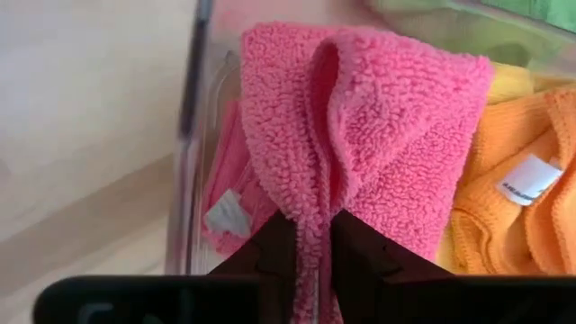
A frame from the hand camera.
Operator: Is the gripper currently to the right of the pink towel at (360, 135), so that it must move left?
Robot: no
